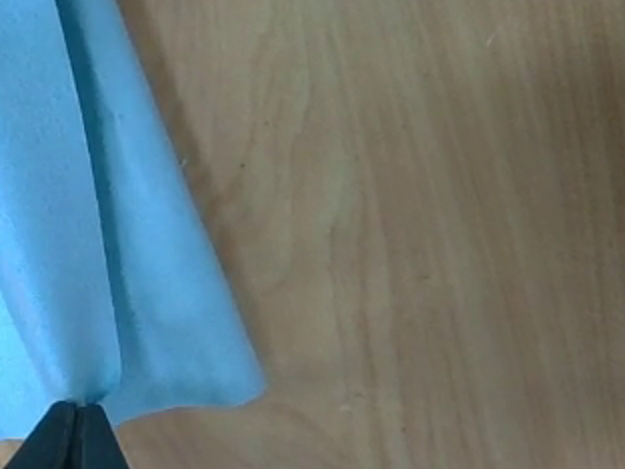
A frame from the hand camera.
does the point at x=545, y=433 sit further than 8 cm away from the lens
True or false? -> True.
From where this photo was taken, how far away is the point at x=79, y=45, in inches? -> 5.3 in.
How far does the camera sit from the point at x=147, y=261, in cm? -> 14.5 cm.
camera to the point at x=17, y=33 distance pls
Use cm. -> 12.9 cm.
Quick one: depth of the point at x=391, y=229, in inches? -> 5.9 in.
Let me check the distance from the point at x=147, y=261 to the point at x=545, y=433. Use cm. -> 7.6 cm.
